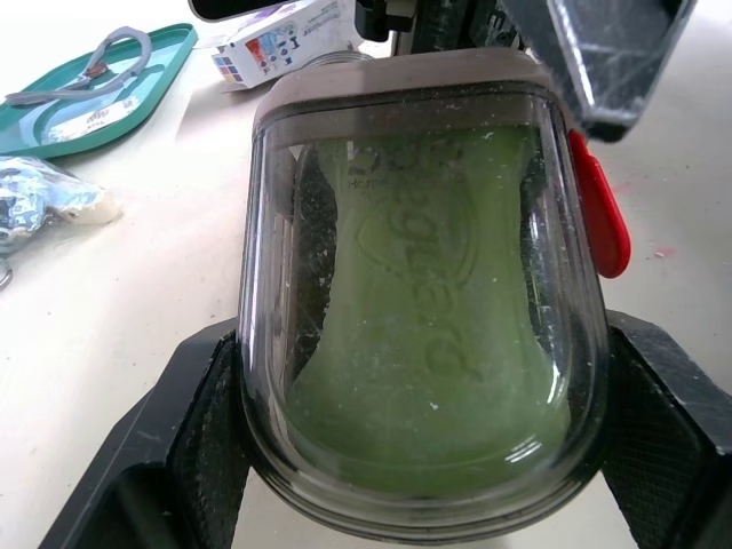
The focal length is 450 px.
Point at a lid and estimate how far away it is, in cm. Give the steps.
Position in the image: (426, 357)
Opposite edges: (240, 314), (597, 284)
Apparent size = √((597 − 240)² + (314 − 284)²) = 358 px
Actual size ≈ 6.1 cm
Distance from the camera = focal length × actual size / apparent size = 450 × 6.1 / 358 = 7.7 cm
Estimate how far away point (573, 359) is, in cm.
7.0
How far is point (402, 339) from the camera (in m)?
0.072
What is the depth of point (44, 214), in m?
0.287
